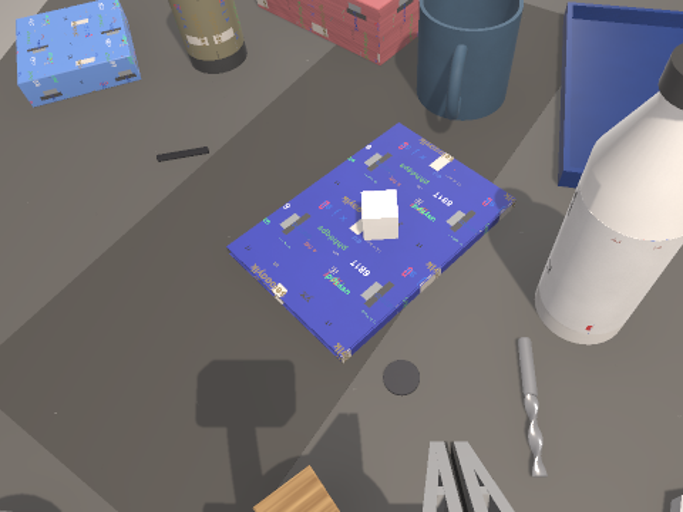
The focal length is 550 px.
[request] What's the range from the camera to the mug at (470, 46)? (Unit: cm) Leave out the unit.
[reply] 40.8
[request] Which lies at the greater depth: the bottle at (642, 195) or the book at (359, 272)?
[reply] book
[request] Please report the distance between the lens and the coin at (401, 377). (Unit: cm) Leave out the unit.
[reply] 33.9
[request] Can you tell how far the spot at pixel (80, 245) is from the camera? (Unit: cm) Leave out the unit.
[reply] 42.4
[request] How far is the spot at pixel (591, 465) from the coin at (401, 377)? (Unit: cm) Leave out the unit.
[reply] 11.9
